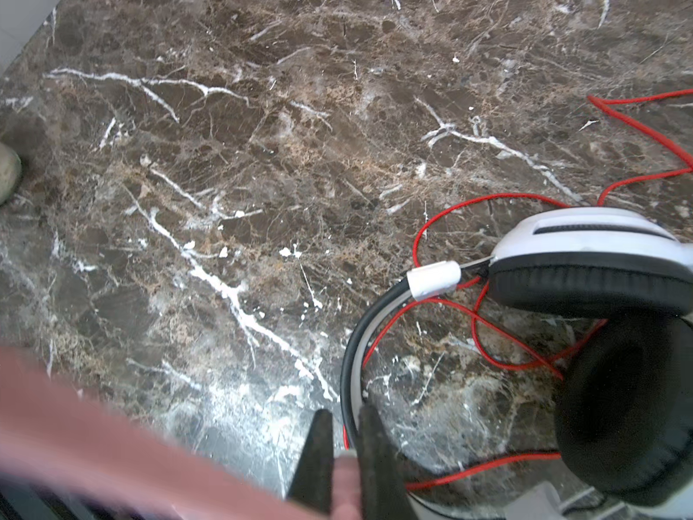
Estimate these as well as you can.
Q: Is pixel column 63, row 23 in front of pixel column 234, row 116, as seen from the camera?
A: No
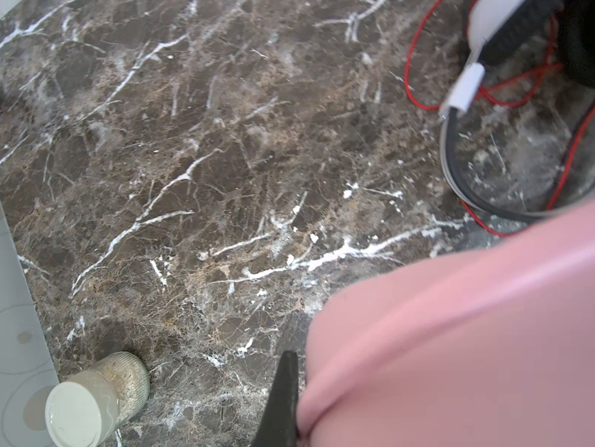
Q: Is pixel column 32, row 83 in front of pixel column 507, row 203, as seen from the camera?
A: No
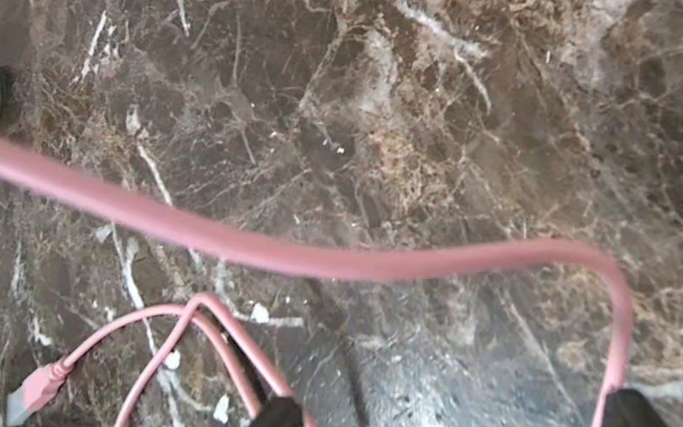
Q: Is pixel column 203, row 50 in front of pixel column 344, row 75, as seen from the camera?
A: No
